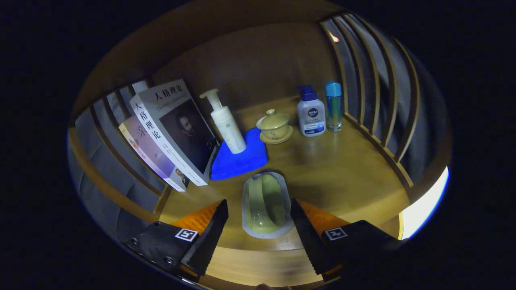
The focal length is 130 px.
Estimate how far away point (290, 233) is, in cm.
14.7
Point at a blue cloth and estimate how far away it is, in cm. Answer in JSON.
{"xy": [240, 159], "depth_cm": 27.9}
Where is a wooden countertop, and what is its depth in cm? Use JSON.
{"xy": [342, 173], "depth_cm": 19.7}
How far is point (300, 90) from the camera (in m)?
0.24
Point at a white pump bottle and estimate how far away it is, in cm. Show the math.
Location: (225, 123)
Endpoints: (215, 126), (233, 116)
Span in pixels = √((233 − 215)² + (126 − 116)²) = 21 px
True span ≈ 4.4 cm
Depth = focal length × true span / span in pixels = 130 × 4.4 / 21 = 27.2 cm
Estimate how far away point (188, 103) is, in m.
0.27
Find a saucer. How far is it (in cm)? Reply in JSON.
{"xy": [277, 141], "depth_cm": 30.3}
